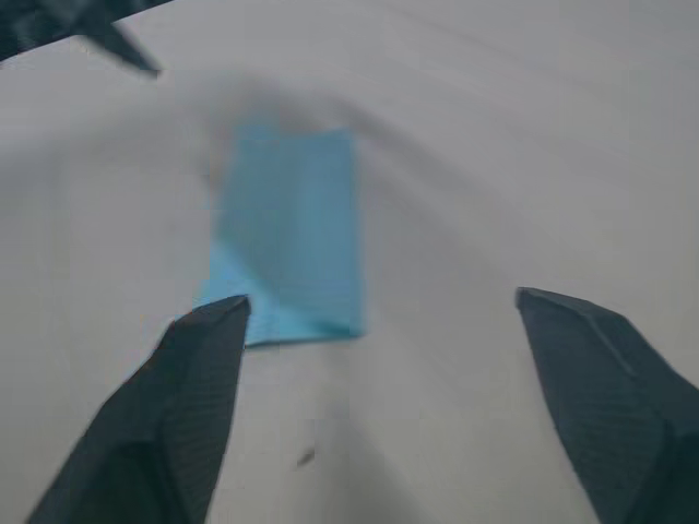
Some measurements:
Question: Tell me which of the surface at (x=232, y=394) and the surface at (x=677, y=383) is more distant from the lens.
Answer: The surface at (x=232, y=394)

Question: Tell me which of the surface at (x=114, y=413) and the surface at (x=521, y=301) is more distant from the lens.
Answer: The surface at (x=521, y=301)

Question: Tell me which of the surface at (x=606, y=361) and the surface at (x=239, y=355) is more distant from the lens.
Answer: The surface at (x=239, y=355)

Question: How far from the camera would you say the surface at (x=131, y=391) is? I need it in metres.
Answer: About 0.062m

Question: Could you work out the distance between the surface at (x=114, y=413) and the surface at (x=521, y=301)? I need it in metres.
Answer: About 0.086m

